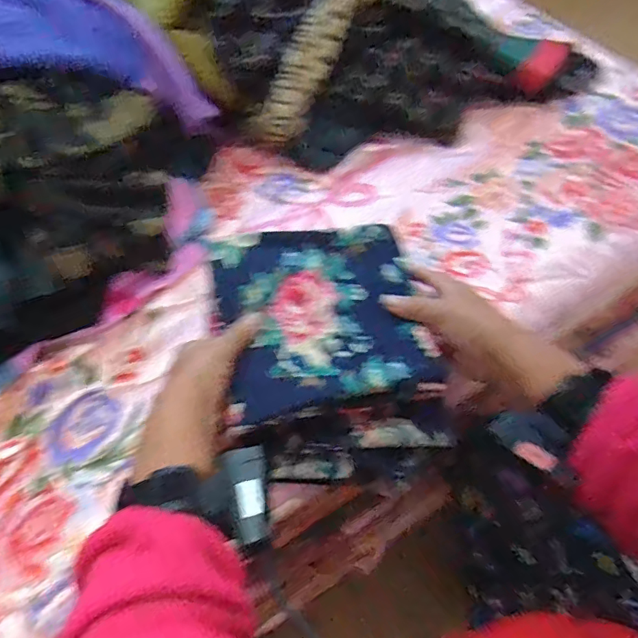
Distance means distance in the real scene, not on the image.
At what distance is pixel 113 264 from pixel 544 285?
483mm

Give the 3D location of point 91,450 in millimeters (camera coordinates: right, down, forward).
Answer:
(-223, 129, 496)

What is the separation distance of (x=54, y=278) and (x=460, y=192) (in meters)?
0.497

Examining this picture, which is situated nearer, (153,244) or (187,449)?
(187,449)

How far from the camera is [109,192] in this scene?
21.69 inches

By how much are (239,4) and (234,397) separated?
60.4 cm

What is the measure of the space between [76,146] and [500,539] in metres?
0.582

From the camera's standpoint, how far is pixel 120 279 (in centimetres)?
58.4

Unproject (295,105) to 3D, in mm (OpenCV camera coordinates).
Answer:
(-31, -287, 680)

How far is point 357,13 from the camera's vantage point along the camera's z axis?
2.325 feet

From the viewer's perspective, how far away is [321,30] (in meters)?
0.684

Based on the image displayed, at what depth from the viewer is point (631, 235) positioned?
1.968 ft

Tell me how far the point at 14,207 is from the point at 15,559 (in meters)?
0.332

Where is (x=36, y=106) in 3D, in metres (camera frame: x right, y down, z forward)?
(-0.278, -0.209, 0.499)

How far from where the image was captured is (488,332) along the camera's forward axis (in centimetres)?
44.2

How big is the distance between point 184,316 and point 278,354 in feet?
0.567

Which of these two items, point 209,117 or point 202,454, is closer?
point 202,454

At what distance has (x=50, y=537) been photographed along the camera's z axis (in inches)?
17.56

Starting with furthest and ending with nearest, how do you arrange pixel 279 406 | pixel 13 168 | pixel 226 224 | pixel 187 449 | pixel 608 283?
pixel 226 224 > pixel 608 283 > pixel 13 168 > pixel 279 406 > pixel 187 449

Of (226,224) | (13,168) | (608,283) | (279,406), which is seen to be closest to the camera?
(279,406)

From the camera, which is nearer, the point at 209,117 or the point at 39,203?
the point at 39,203

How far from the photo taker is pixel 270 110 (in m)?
0.674

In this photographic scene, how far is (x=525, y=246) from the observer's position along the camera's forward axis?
591 millimetres
